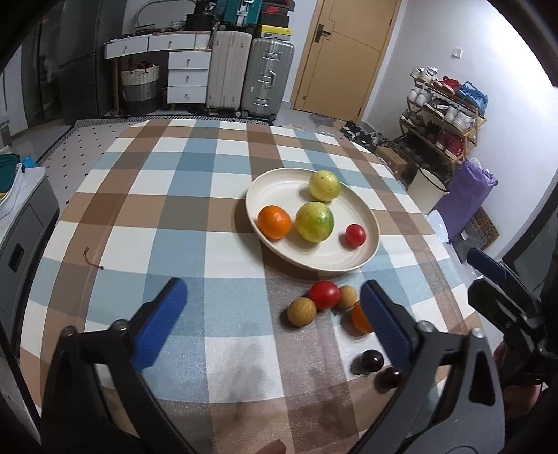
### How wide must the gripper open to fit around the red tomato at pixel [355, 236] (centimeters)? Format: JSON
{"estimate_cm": 3.0}

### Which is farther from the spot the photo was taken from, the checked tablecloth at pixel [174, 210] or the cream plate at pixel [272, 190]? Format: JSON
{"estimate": "cream plate"}

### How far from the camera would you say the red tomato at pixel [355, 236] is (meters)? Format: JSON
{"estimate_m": 0.272}

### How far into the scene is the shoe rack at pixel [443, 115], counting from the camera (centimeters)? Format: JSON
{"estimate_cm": 100.9}

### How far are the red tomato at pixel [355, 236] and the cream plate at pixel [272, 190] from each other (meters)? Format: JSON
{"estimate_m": 0.141}

